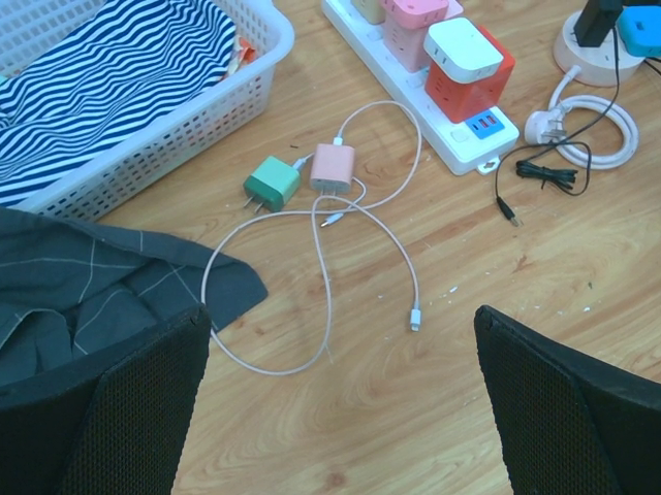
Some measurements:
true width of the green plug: 4.5 centimeters
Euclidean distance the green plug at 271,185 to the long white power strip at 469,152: 20.4 centimeters
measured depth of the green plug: 44.3 centimeters
